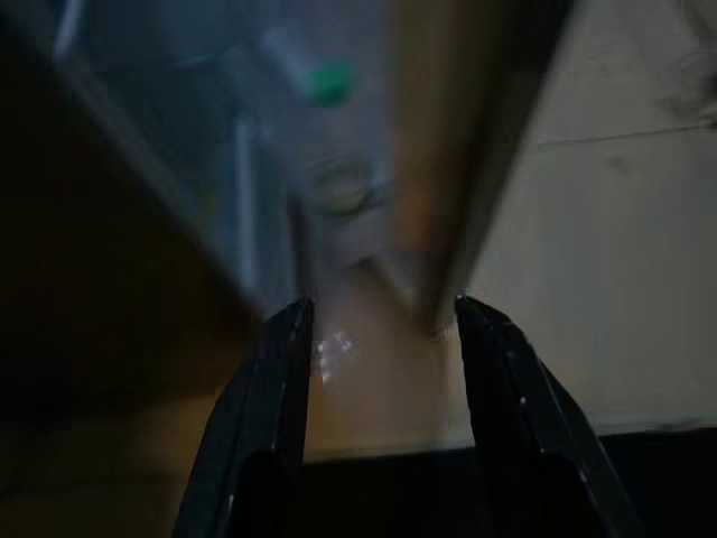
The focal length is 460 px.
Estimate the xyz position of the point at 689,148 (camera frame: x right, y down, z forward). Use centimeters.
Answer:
(66.5, -24.0, 91.5)

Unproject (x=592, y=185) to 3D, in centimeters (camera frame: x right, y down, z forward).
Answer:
(46.0, -16.3, 90.0)

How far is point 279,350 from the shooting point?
0.263 ft

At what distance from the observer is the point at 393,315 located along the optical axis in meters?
0.85

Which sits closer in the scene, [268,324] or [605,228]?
[268,324]

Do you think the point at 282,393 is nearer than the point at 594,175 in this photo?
Yes

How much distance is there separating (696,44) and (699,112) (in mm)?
185

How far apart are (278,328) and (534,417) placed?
0.05 metres

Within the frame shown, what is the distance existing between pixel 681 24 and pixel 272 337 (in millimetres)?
1357

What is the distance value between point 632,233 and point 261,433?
0.95m

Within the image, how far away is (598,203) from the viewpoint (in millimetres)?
885

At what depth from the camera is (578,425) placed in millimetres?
71

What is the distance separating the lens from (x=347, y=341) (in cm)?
83.8

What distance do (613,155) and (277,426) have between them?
1.04 m

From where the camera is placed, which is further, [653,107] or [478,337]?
[653,107]

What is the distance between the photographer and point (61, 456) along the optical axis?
0.84 meters

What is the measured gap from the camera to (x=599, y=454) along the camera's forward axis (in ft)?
0.22

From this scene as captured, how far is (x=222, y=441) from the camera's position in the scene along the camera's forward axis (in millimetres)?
71

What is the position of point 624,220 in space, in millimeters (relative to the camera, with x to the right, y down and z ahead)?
(506, -90, 868)

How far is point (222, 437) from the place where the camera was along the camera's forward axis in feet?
0.23

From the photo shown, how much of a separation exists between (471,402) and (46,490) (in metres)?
1.01
